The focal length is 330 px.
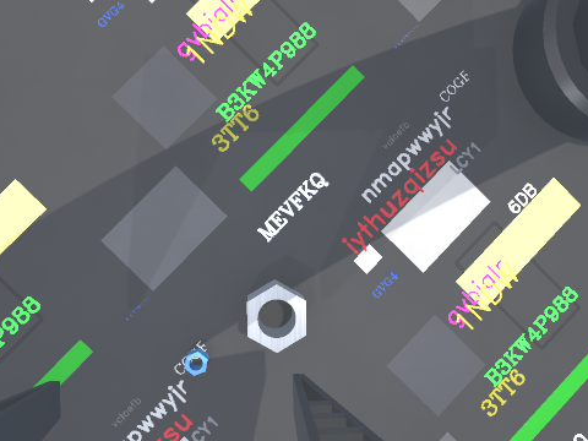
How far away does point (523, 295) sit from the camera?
171 mm

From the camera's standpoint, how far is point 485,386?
0.550 ft

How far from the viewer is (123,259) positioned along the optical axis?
0.482 feet

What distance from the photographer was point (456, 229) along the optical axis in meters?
0.167

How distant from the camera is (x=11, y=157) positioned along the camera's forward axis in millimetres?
141

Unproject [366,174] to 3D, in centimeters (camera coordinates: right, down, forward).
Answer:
(3.5, -2.2, 16.2)

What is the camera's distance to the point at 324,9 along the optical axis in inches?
6.30

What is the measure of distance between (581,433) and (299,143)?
0.651 ft

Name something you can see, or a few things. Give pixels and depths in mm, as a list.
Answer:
- nut [194, 368]: 147 mm

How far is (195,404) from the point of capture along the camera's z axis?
15.0cm

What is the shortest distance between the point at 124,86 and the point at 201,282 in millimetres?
99

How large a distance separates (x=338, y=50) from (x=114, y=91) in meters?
0.108

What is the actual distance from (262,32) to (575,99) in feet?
0.470

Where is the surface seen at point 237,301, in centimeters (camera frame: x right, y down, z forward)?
(-2.7, 3.9, 15.3)

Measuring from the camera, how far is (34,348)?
0.141 meters
